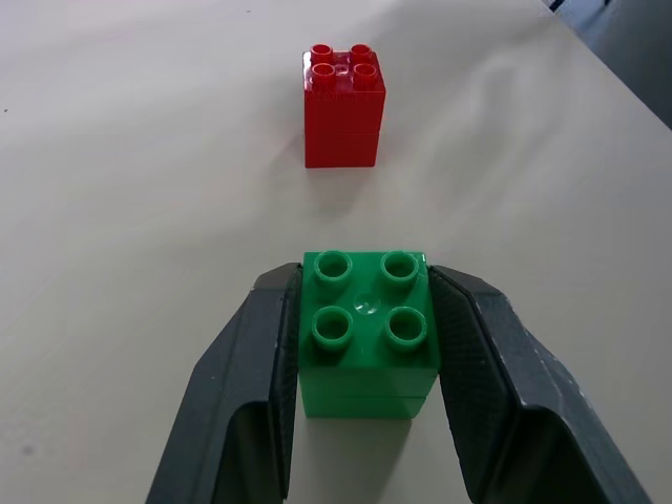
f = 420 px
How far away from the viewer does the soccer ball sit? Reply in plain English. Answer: I can't spot any soccer ball.
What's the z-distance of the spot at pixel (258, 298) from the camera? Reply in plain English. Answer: The distance between the lens and the spot at pixel (258, 298) is 7.4 centimetres.
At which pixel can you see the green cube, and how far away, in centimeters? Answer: (368, 331), 8.8 centimetres
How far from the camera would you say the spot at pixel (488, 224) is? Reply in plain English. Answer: Looking through the camera, the spot at pixel (488, 224) is about 16.4 centimetres away.
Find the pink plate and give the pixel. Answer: I don't see a pink plate.
